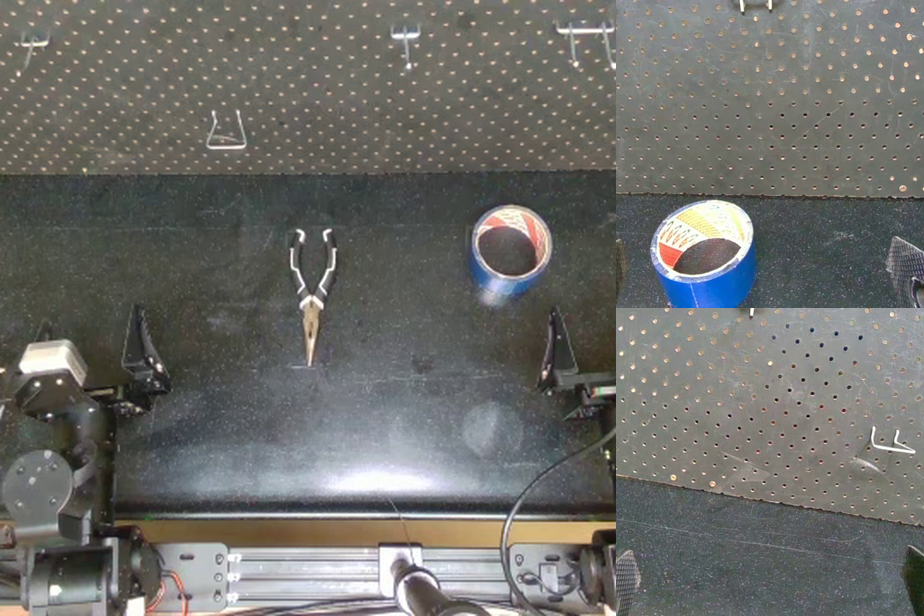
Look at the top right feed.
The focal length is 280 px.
For the TCP to aim directly at the tape roll seen at (x=709, y=286), the required in-plane correction is 3.7 cm left and 11.1 cm down.
Ignoring sideways offset, the tape roll seen at (x=709, y=286) is ahead of the fingertips along the gripper's axis by 6.4 cm.
